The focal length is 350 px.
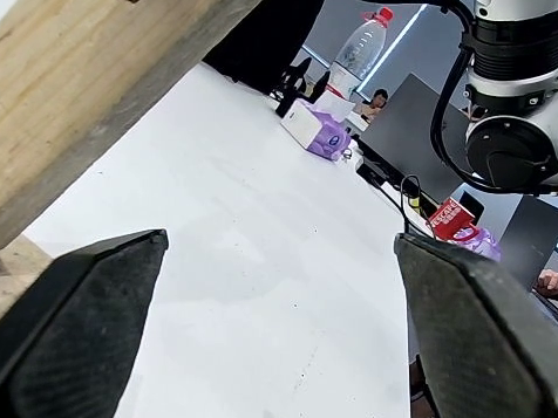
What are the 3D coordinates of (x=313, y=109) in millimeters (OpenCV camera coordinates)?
(69, -198, 714)

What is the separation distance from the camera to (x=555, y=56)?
25.0cm

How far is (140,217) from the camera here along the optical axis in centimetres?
22.2

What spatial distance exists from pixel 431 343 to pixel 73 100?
11.0cm

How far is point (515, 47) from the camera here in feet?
0.825

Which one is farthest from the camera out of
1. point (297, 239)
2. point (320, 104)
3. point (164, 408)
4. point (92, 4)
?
point (320, 104)

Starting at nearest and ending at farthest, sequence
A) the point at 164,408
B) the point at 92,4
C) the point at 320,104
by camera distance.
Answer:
1. the point at 92,4
2. the point at 164,408
3. the point at 320,104

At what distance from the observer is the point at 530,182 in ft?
0.950

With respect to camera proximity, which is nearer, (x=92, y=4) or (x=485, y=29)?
(x=92, y=4)

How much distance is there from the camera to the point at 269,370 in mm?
186

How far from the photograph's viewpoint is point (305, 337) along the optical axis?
225 mm

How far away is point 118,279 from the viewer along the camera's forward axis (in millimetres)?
75

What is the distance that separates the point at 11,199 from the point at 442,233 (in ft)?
2.730

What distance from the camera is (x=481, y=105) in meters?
0.290

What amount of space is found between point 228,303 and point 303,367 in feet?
0.188

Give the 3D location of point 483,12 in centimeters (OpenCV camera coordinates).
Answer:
(14.4, -13.8, 25.2)

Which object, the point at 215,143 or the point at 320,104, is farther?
the point at 320,104

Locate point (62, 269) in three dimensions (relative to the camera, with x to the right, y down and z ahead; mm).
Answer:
(-40, 11, 66)

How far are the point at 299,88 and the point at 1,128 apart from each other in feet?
2.468

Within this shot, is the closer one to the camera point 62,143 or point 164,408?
point 62,143

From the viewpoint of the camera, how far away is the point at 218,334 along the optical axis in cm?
18.4

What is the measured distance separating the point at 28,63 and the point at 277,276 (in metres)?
0.198

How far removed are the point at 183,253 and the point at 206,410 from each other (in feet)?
0.316
